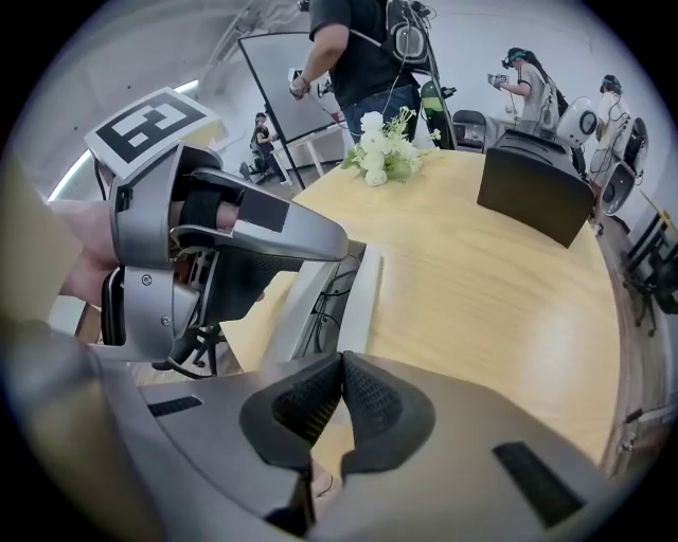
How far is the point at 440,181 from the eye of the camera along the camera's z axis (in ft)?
0.807

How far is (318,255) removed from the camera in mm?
106

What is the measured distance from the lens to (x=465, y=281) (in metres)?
0.135

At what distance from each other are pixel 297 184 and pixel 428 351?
3.691 meters

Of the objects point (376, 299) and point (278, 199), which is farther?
point (376, 299)

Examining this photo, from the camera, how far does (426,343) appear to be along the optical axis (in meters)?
0.118

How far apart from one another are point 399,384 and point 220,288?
0.144 m

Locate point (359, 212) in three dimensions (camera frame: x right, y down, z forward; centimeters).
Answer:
(2.8, -10.3, 25.6)

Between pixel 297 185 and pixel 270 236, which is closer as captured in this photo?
pixel 270 236

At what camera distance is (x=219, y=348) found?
120.5 centimetres

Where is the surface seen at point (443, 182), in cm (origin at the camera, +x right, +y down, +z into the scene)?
(18.2, -16.7, 24.2)

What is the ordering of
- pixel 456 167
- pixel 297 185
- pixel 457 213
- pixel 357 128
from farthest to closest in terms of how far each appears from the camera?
pixel 297 185 > pixel 357 128 > pixel 456 167 > pixel 457 213

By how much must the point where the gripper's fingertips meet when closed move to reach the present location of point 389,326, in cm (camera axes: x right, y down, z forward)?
(4.8, -0.7, 3.1)

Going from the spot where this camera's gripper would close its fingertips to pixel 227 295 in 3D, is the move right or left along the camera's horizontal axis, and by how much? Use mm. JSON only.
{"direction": "left", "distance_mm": 92}

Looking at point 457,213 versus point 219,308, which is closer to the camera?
point 219,308

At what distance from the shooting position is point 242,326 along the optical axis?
18.7 cm

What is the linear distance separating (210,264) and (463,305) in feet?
0.714

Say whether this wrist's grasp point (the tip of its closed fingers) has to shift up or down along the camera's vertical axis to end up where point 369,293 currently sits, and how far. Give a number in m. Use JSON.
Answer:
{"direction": "up", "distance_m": 0.034}

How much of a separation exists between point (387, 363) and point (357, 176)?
401 millimetres

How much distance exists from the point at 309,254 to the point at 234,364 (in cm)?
150.6

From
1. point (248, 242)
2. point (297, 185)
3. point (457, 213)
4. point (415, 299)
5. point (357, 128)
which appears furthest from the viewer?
point (297, 185)

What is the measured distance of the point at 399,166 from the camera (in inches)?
10.63

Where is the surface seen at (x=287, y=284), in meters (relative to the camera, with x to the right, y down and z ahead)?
(-0.073, 0.013, 0.207)

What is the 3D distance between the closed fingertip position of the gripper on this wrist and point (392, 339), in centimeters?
5.5

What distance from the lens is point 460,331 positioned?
113 millimetres

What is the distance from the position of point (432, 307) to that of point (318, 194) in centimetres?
34.6

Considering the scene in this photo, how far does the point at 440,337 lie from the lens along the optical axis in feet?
0.384
